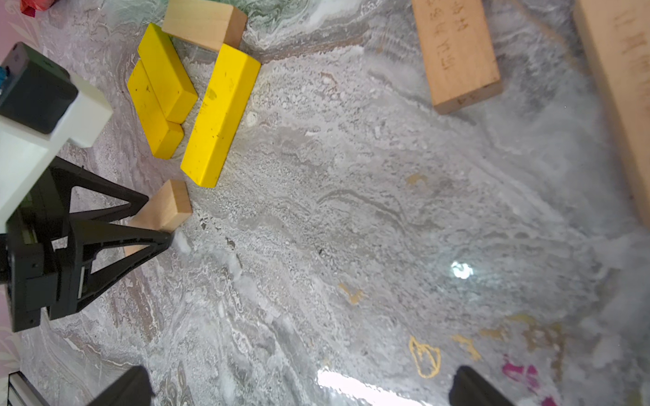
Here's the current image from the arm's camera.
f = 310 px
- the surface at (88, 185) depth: 23.2 cm
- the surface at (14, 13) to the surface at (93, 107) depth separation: 35.4 cm
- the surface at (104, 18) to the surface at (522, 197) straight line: 46.6 cm
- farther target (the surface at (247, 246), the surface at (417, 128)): the surface at (247, 246)
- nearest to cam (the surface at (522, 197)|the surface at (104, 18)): the surface at (522, 197)
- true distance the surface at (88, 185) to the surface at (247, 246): 14.5 cm
